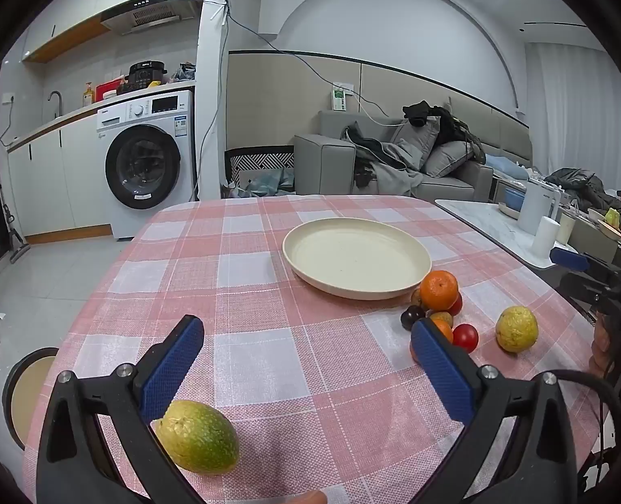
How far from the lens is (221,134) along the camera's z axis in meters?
1.580

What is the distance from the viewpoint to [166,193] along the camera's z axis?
4.404 feet

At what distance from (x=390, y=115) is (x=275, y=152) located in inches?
52.66

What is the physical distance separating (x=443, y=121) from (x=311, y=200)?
1892 mm

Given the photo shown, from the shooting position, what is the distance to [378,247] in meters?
0.427

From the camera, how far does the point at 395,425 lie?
16.0 cm

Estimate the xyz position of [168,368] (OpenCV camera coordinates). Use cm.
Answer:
(-5.1, 4.2, 7.2)

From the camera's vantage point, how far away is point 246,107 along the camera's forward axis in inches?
78.40

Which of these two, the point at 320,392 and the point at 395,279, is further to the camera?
the point at 395,279

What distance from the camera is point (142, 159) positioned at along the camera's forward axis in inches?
51.40

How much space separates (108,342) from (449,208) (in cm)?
125.8

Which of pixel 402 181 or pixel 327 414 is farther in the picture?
pixel 402 181

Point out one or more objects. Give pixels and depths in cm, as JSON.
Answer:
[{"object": "checked cloth", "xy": [253, 356], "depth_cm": 22.4}, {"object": "green citrus", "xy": [198, 437], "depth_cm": 9.7}]

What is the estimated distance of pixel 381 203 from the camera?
0.665m

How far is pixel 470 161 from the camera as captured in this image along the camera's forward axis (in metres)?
1.720

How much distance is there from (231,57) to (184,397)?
251.3 centimetres

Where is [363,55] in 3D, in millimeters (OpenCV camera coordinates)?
(556, -2008, 1919)

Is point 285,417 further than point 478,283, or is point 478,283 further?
point 478,283
